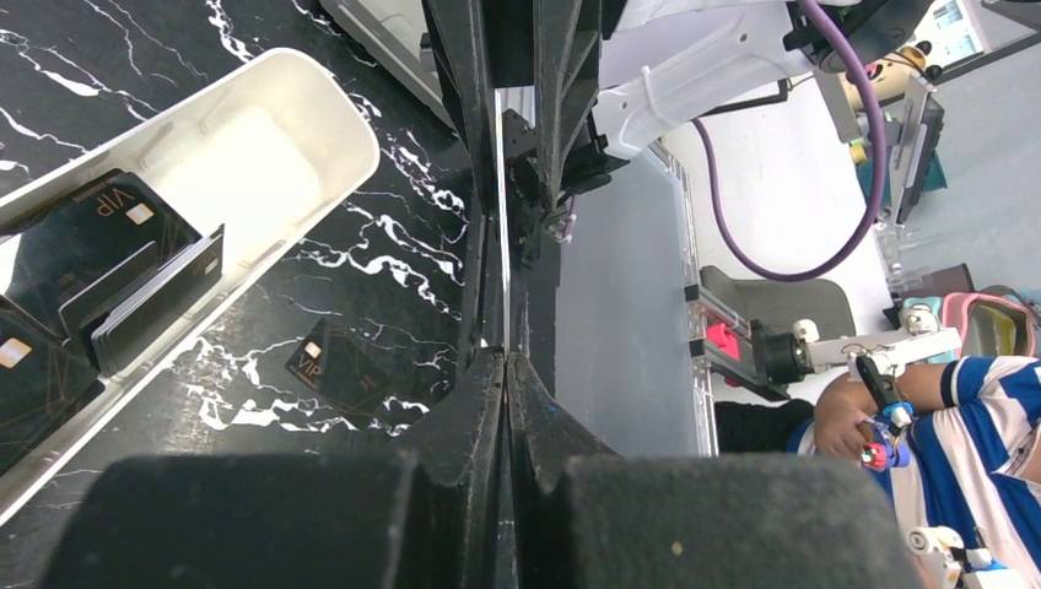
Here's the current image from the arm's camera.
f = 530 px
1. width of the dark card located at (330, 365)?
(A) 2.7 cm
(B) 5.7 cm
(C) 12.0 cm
B
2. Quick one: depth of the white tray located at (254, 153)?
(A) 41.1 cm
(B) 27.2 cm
A
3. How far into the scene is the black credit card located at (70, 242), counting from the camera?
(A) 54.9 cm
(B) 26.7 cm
B
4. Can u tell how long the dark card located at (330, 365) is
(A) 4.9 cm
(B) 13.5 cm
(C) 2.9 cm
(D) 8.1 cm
D
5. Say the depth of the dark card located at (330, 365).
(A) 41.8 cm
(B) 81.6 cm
A
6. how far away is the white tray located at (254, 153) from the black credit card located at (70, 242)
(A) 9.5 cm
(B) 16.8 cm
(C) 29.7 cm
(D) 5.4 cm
B
